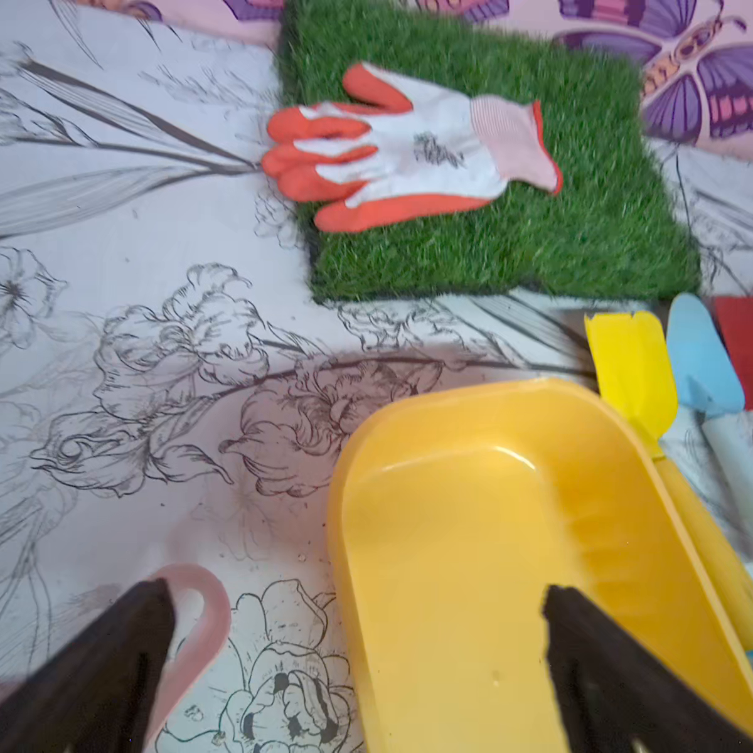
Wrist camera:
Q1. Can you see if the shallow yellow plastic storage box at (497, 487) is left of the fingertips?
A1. No

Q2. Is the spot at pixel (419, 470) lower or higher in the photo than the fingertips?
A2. Higher

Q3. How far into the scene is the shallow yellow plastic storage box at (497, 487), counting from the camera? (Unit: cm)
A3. Roughly 24.5 centimeters

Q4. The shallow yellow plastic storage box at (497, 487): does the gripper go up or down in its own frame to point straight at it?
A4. Down

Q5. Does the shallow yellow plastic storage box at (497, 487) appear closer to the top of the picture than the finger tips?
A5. Yes

